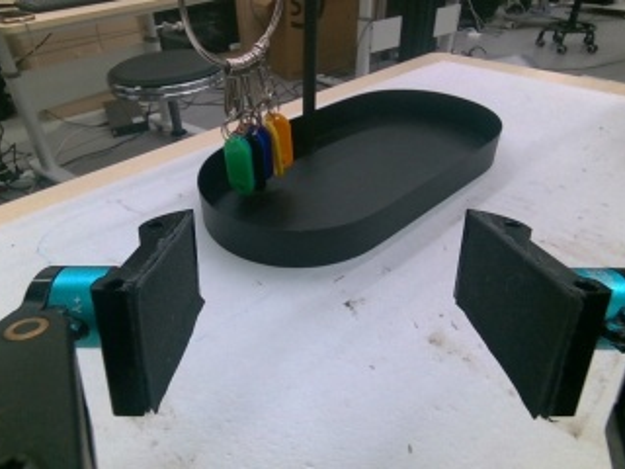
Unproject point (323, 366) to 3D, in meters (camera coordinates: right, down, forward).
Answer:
(0.005, 0.067, 0.216)

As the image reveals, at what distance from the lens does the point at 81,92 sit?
160.2cm

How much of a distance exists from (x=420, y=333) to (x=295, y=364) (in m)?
0.070

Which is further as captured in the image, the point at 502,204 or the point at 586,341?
the point at 502,204

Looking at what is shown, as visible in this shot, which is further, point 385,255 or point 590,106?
point 590,106

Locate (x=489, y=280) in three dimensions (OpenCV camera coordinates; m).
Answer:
(0.040, 0.010, 0.098)

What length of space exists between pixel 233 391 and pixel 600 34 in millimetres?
4016

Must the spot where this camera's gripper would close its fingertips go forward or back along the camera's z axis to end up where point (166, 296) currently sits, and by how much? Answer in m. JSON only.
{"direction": "back", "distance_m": 0.030}

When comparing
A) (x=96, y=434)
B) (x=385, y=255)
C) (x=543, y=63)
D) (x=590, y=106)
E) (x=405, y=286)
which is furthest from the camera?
(x=543, y=63)

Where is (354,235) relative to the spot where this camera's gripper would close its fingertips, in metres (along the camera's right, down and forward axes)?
(0.022, -0.007, 0.158)

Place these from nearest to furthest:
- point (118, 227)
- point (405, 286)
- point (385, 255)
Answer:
point (405, 286), point (385, 255), point (118, 227)

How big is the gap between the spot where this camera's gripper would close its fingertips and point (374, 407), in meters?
0.114

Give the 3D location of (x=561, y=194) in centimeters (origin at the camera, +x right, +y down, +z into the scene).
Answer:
(19.7, -3.2, 34.5)

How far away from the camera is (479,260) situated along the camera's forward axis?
0.104 m

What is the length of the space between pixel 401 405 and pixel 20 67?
1.739m

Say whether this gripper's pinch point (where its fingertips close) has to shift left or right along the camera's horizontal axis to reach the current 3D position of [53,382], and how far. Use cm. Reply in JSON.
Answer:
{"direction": "left", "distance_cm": 3.7}

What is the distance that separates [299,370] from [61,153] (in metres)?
2.024

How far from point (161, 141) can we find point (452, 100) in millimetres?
1726

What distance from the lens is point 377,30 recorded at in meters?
2.112

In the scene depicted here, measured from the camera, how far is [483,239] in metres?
0.101

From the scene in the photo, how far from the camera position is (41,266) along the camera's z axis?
11.01 inches

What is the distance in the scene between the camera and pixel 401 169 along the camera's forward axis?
38.0 cm

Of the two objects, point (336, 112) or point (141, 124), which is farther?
point (141, 124)

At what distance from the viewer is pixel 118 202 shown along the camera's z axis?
34.4 cm

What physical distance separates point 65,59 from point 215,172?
155.9 cm

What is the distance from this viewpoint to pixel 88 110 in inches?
85.89

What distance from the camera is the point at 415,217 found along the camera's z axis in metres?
0.315
